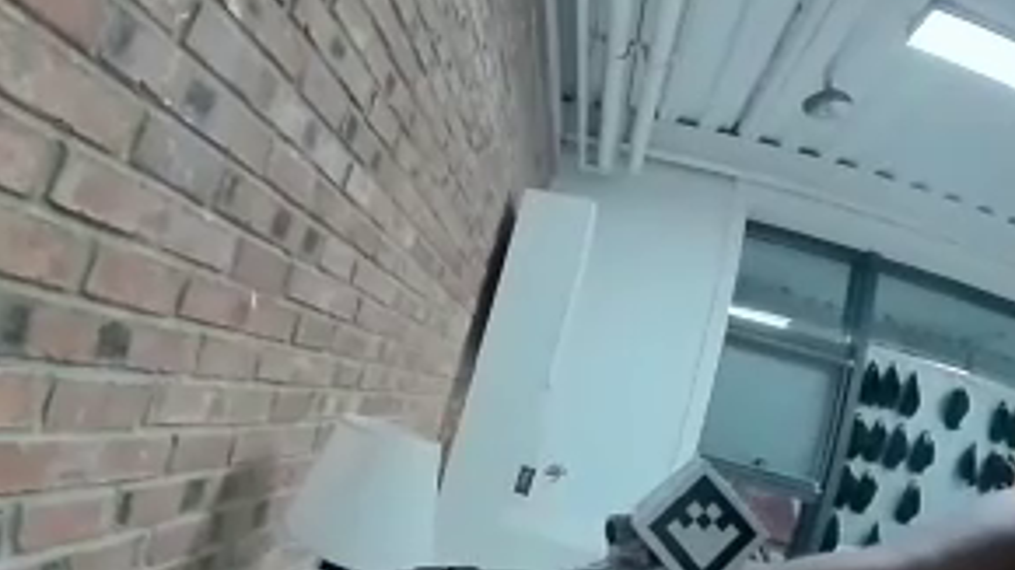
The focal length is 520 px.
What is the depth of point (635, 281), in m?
2.802
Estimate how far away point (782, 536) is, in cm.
274.7
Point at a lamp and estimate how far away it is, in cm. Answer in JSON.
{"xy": [362, 508], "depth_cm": 63.6}
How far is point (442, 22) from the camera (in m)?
0.963
